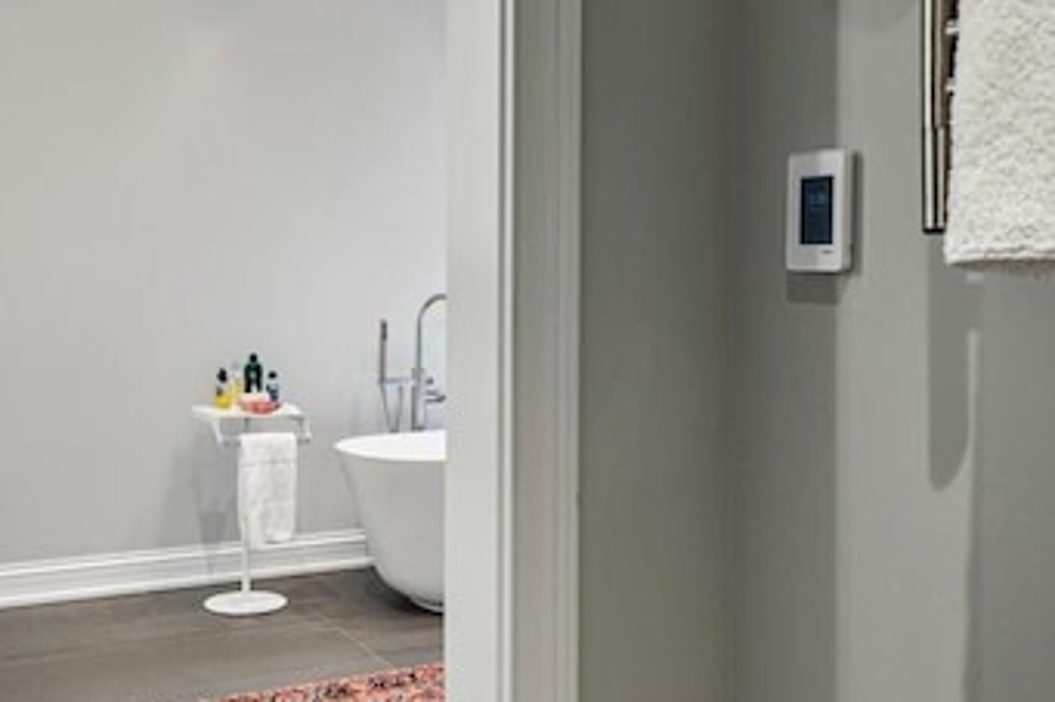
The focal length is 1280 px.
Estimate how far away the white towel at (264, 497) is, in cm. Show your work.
Endpoints: (266, 432), (266, 547)
Physical size ≈ 35.2 cm
Apparent size = 547 - 432 = 115 px
Depth = focal length * physical size / apparent size = 1280 * 35.2 / 115 = 391.8 cm
